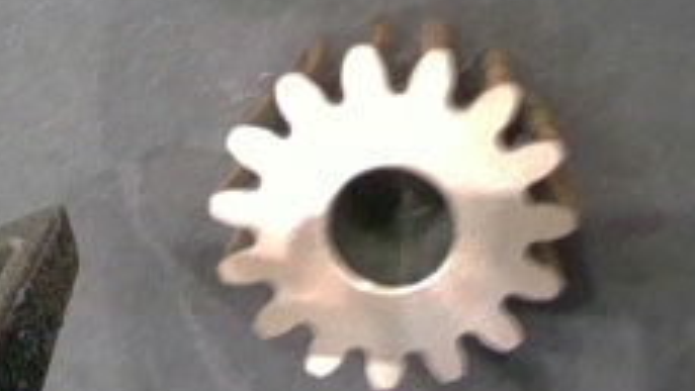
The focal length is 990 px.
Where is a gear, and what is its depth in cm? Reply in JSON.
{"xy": [396, 222], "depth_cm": 12.8}
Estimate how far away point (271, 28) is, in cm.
13.2
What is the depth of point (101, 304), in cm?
15.0
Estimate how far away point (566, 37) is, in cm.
13.1
